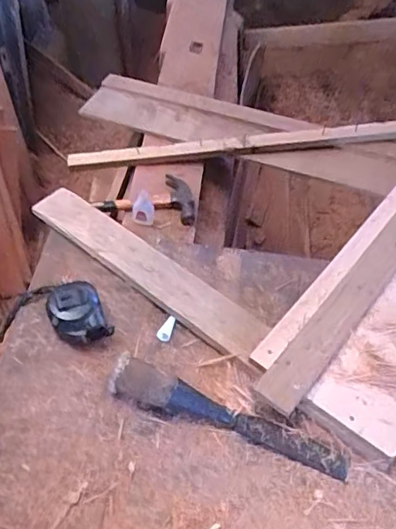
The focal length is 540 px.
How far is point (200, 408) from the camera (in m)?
0.506
